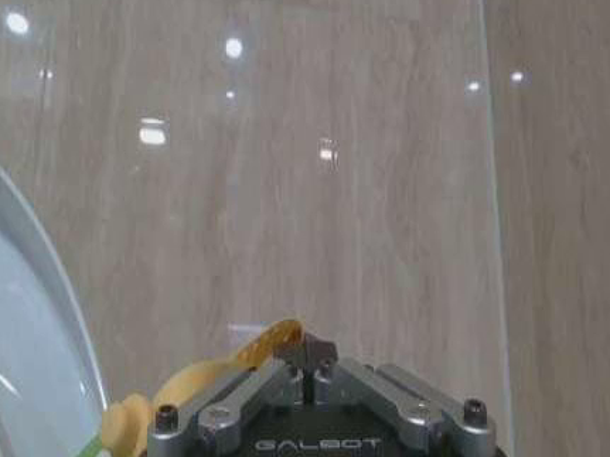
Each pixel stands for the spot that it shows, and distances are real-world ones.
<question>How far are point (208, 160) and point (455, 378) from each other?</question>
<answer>18.4 in.</answer>
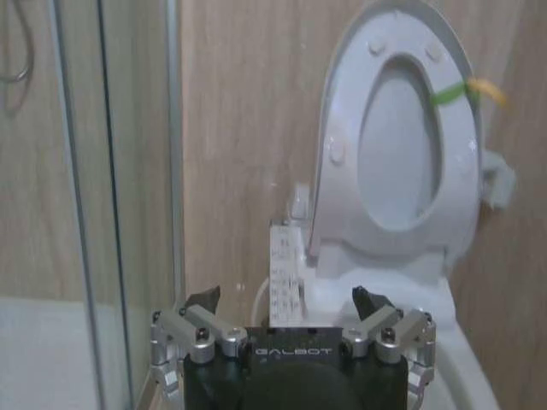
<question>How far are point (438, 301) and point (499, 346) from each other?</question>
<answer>15.7 in.</answer>
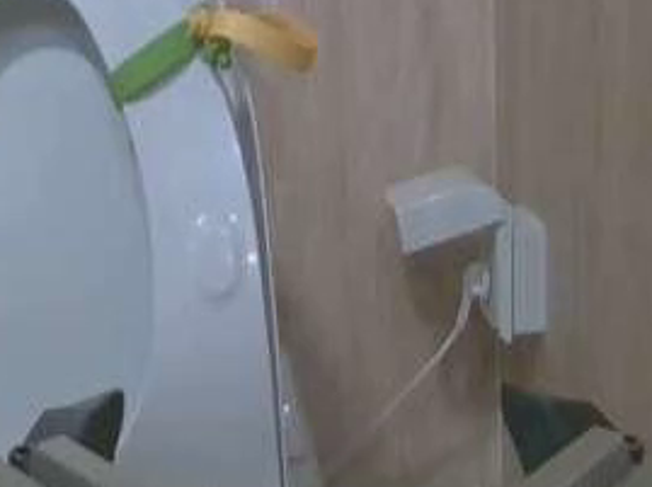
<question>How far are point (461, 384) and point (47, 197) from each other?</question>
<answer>21.8 in.</answer>
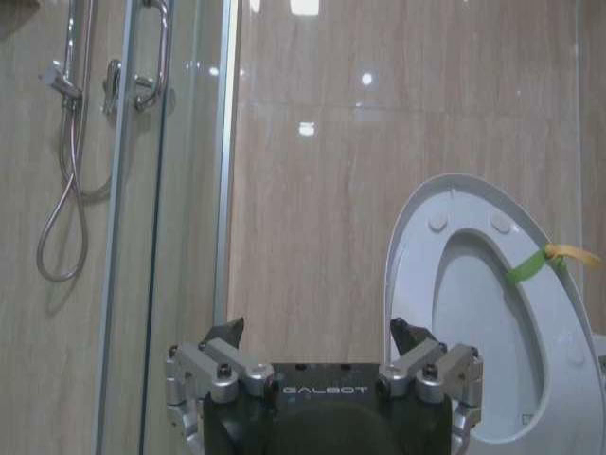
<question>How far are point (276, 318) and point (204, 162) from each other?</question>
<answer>15.4 in.</answer>
